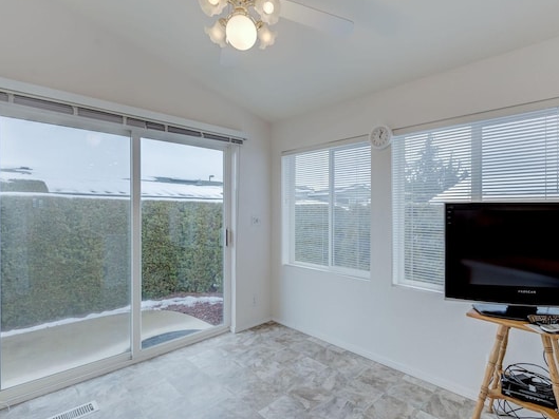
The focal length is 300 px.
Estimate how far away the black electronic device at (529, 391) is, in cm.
167.6
